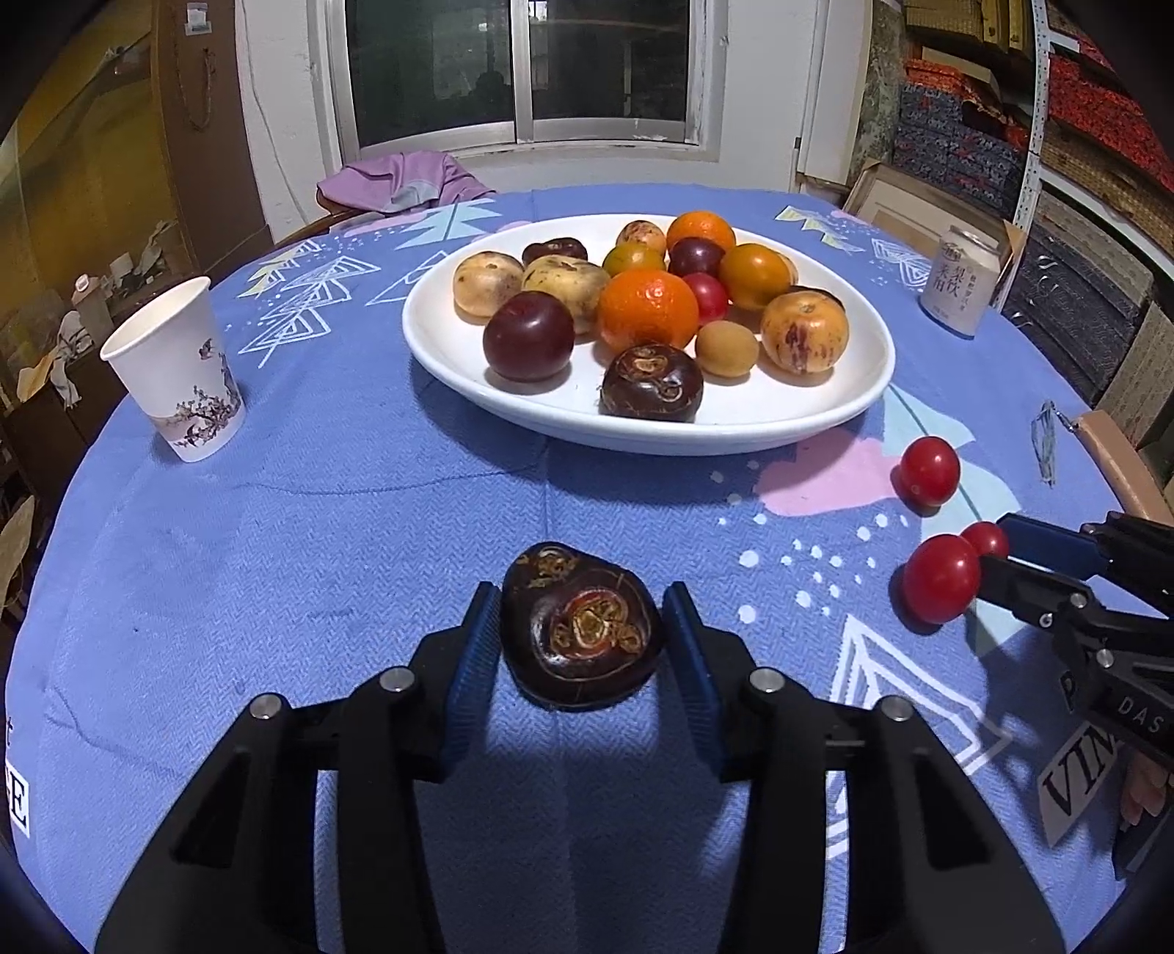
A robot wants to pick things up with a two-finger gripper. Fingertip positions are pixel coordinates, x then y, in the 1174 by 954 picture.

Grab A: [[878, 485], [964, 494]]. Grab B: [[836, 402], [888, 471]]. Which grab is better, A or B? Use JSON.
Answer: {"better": "A", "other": "finger_hits_object"}

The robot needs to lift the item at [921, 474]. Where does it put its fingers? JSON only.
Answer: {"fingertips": [[880, 448], [962, 521]]}

